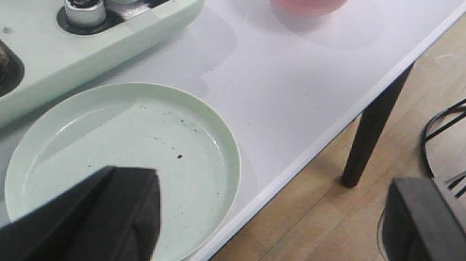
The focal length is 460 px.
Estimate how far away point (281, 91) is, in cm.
49.9
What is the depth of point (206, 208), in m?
0.39
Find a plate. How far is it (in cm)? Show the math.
Location: (124, 124)
Opposite edges: (30, 129), (230, 207)
Span in the image = √((230 - 30)² + (207 - 129)²) = 215 px
Real span ≈ 18.3 cm
Depth = focal length × real span / span in the image = 460 × 18.3 / 215 = 39.2 cm
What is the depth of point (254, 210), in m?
0.41
